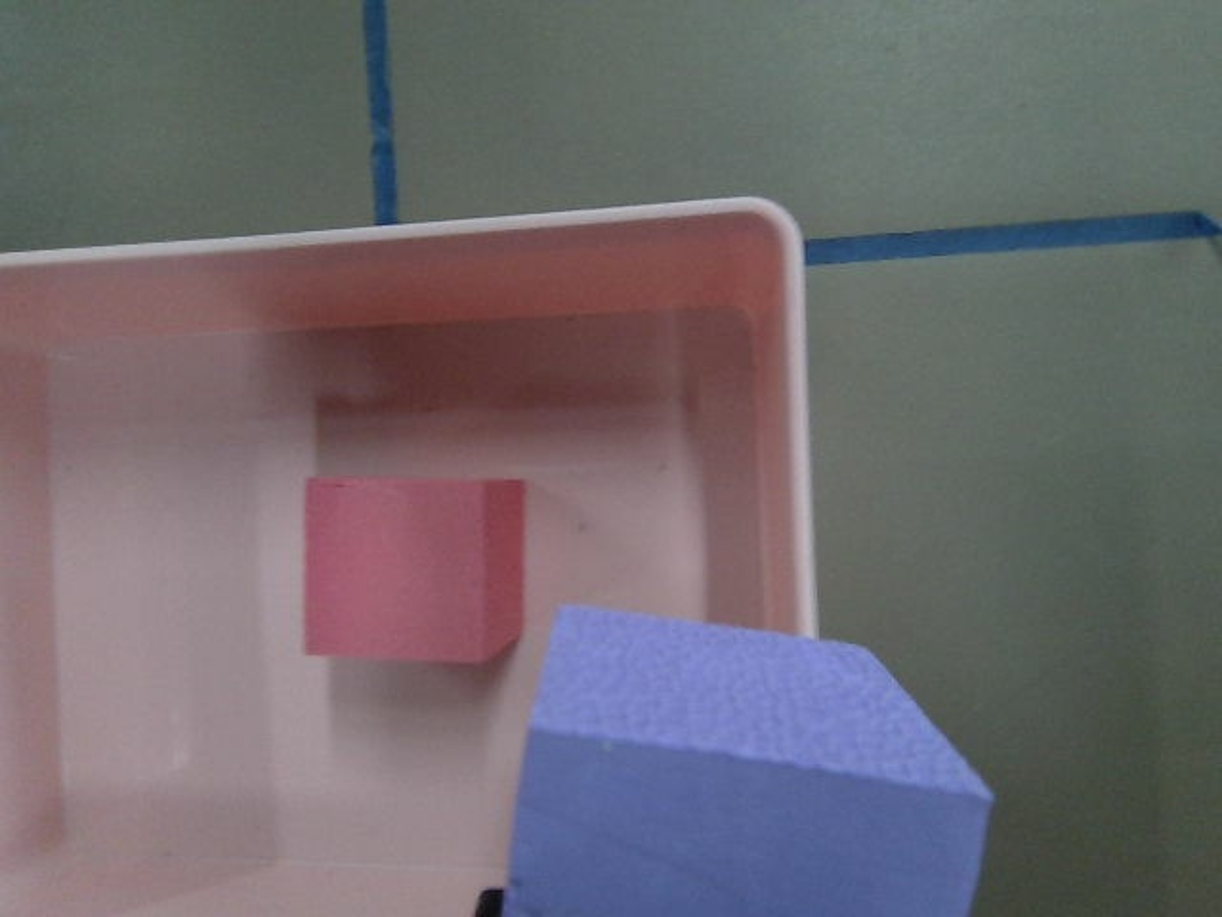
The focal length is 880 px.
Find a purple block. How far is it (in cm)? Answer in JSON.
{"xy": [722, 772], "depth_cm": 12.0}
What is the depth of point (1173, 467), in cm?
32.1
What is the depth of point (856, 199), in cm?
33.7
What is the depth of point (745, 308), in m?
0.336
